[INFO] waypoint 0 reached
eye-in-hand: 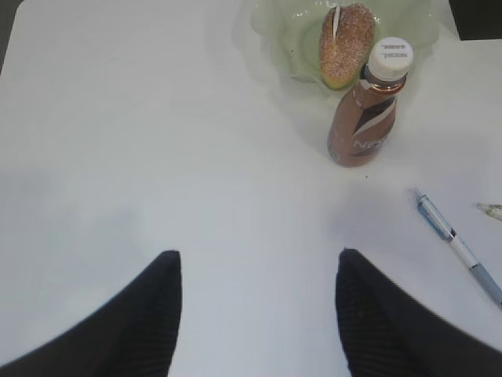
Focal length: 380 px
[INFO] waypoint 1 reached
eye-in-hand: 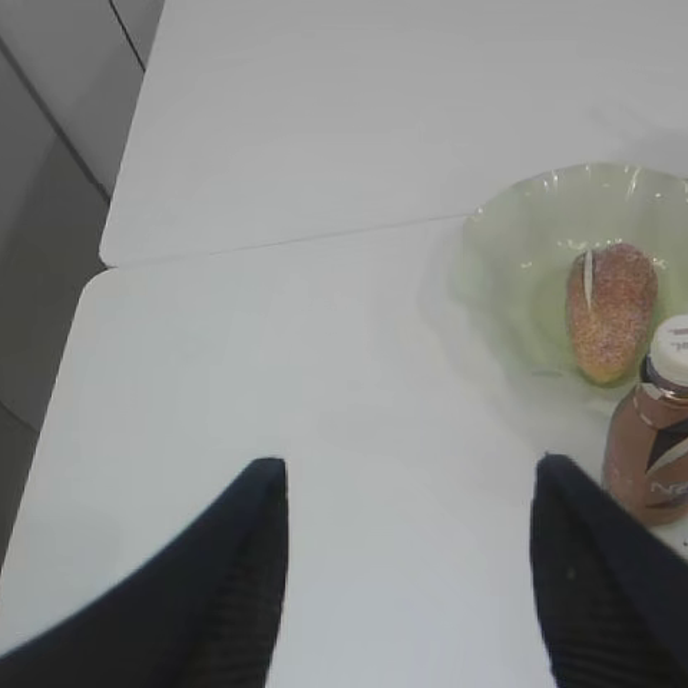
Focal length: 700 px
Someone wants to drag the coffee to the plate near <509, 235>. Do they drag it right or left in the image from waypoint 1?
Left
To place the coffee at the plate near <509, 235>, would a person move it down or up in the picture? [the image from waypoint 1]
Up
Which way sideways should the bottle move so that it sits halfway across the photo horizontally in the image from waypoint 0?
Left
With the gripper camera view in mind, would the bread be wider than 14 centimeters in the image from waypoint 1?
Nope
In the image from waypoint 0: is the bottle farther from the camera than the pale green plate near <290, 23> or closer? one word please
Closer
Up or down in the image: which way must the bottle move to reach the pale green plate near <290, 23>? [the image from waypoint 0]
Up
